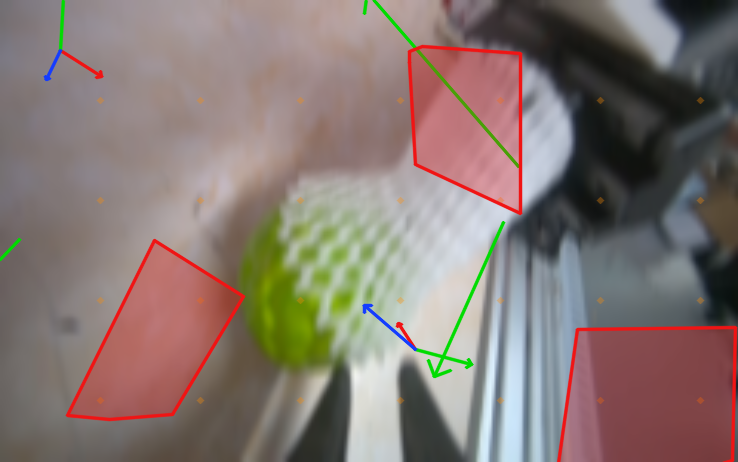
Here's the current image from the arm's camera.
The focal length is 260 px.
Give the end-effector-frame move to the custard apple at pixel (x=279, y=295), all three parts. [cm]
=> left by 3.3, up by 2.8, forward by 0.8
